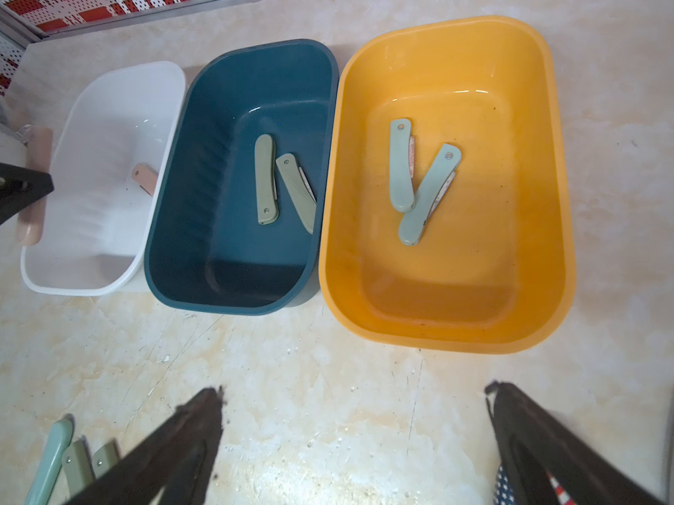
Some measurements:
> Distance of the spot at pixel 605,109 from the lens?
24.2 centimetres.
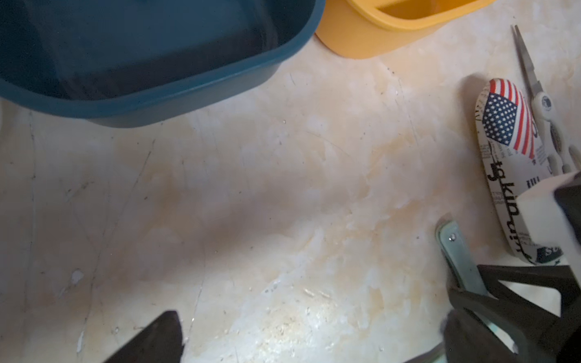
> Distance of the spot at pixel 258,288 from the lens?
18.8 centimetres.
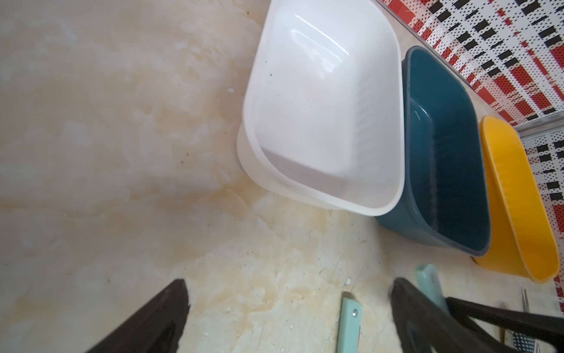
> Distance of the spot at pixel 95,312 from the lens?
13.9 centimetres.
